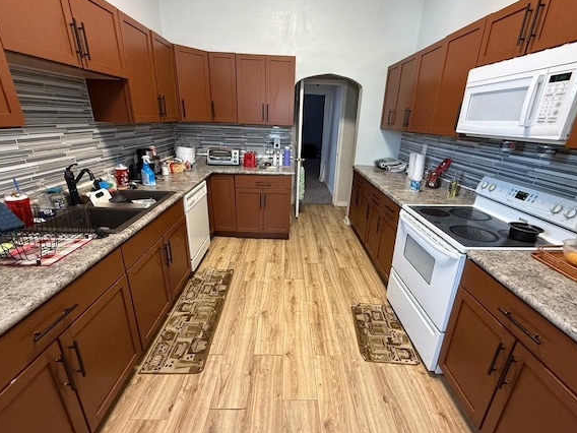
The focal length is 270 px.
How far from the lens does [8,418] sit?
2.79 feet

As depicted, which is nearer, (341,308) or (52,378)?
(52,378)

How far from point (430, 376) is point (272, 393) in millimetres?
984

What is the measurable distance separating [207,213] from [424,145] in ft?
8.51

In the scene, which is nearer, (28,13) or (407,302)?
(28,13)

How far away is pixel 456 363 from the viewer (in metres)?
1.43

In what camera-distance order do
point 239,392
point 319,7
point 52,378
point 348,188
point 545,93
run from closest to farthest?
1. point 52,378
2. point 545,93
3. point 239,392
4. point 319,7
5. point 348,188

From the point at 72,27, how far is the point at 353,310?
103 inches

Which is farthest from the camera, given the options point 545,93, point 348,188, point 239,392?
point 348,188

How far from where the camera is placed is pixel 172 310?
2.18 metres

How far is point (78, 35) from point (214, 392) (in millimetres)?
2176

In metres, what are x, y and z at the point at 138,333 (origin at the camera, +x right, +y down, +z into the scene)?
(-0.89, 0.70, 1.63)

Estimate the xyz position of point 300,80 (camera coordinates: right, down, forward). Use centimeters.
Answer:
(16, -177, 348)

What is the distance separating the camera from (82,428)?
1.18 metres

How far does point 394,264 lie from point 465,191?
94cm

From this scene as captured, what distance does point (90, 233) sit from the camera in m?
1.37

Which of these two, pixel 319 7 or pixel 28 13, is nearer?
pixel 28 13

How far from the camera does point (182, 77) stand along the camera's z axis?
2.97 meters

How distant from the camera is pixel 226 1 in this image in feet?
10.4

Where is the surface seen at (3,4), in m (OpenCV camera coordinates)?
(-1.17, -0.87, 1.13)

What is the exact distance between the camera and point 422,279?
171 centimetres

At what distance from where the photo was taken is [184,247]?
7.79 ft

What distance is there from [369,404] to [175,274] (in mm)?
1622
